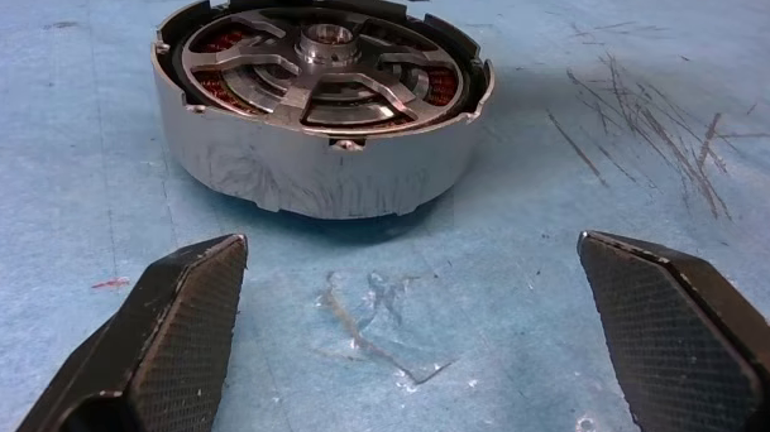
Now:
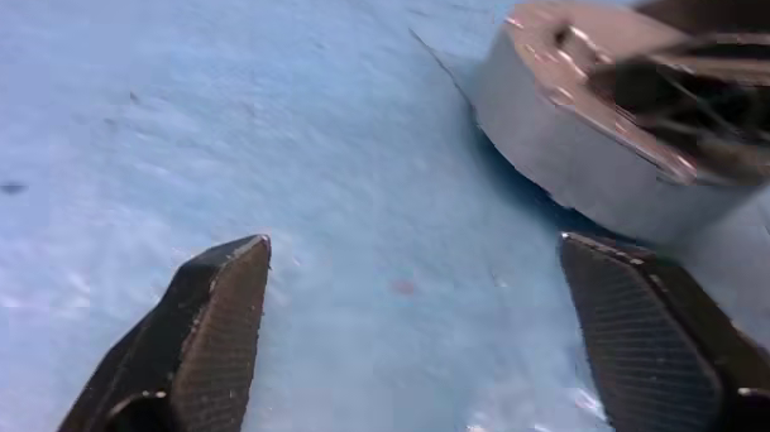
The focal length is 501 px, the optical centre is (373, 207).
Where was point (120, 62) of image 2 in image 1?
out of view
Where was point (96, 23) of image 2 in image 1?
out of view
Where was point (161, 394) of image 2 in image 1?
on the gripper
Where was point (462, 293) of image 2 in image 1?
hidden
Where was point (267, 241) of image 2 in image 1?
on the gripper
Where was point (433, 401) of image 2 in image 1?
hidden
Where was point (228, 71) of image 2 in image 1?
out of view
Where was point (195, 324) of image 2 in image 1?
on the gripper
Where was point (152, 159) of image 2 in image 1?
out of view
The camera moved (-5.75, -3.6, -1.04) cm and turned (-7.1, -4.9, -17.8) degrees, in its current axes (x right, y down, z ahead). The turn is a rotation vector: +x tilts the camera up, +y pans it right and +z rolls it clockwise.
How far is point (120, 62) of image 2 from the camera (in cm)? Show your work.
In image 1: out of view, so can't triangulate
Estimated depth ≈ 14.9 cm
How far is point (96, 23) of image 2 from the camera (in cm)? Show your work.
In image 1: out of view, so can't triangulate
Estimated depth ≈ 15.7 cm
